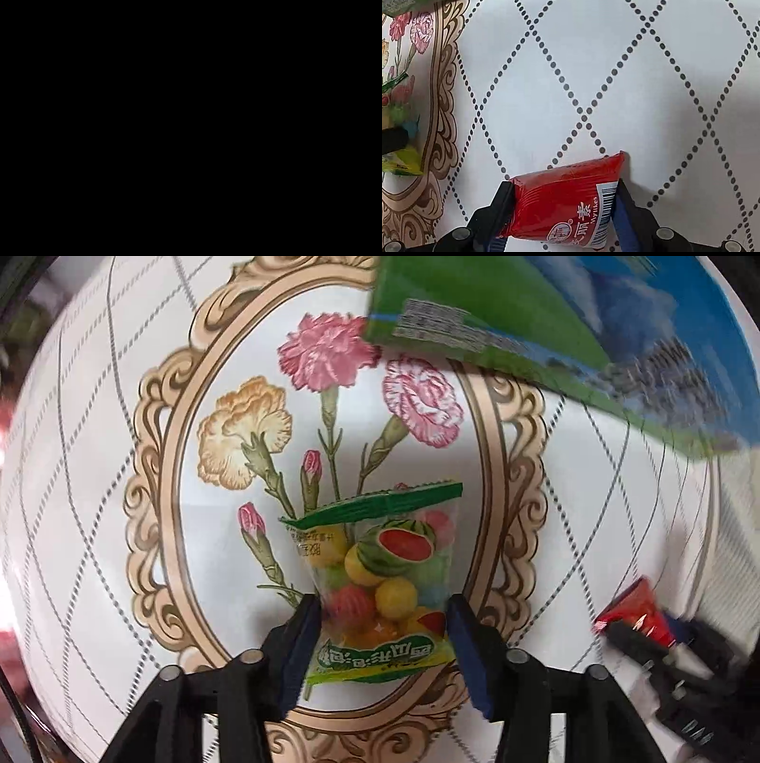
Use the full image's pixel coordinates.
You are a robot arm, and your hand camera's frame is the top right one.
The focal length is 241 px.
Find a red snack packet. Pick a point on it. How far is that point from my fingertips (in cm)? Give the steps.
Where the fingertips would meet: pixel (563, 192), depth ~ 12.9 cm
Red snack packet: pixel (567, 203), depth ~ 10.1 cm
Forward = object depth - fingertip depth = 10.1 - 12.9 = -2.8 cm
Right of the fingertips ~ 0.1 cm
Down from the fingertips ~ -0.3 cm
Total distance = sqrt(forward**2 + right**2 + down**2) = sqrt((-2.8)**2 + 0.1**2 + (-0.3)**2) = 2.8 cm
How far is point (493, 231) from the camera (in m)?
0.08
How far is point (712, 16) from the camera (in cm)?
12.2
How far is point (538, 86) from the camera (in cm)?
15.4
